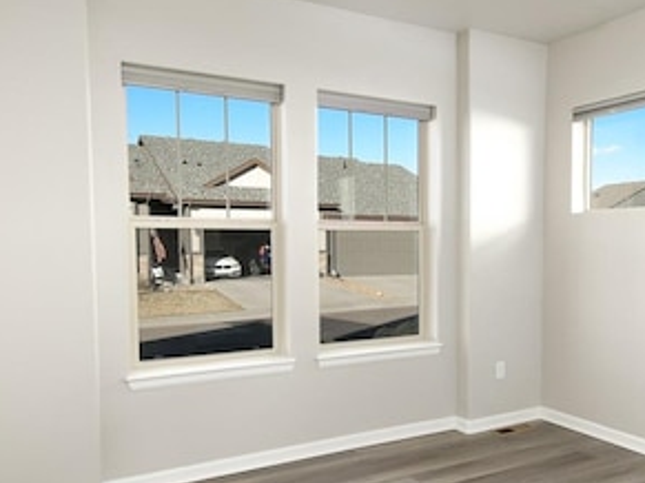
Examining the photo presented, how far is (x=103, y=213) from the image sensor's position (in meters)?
3.54

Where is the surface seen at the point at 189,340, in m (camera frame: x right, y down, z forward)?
(-0.74, 0.58, 3.87)

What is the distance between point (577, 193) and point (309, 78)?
1971 millimetres

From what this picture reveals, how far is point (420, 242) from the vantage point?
447 centimetres

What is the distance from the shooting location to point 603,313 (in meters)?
4.07

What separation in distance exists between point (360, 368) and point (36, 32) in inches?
98.1

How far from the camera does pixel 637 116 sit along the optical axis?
13.2 feet

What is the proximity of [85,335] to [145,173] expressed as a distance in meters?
0.94

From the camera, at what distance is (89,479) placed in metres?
3.32

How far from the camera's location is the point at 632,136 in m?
4.03

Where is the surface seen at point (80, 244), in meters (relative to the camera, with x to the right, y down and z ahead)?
(-1.12, 0.03, 3.30)

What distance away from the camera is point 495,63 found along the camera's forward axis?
4439 mm

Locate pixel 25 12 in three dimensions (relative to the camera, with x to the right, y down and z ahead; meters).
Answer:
(-1.30, -1.02, 3.25)

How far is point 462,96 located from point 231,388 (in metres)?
2.43

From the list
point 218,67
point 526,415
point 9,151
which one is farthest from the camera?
point 526,415

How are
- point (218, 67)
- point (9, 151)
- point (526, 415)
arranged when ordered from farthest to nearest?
point (526, 415) → point (218, 67) → point (9, 151)

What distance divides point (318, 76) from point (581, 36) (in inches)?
72.5

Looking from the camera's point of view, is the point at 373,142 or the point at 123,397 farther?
the point at 373,142

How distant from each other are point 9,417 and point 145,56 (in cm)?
190

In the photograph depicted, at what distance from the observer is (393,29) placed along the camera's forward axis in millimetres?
4262

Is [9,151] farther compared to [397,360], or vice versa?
[397,360]

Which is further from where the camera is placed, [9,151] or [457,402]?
[457,402]

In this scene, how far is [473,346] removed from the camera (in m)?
4.35
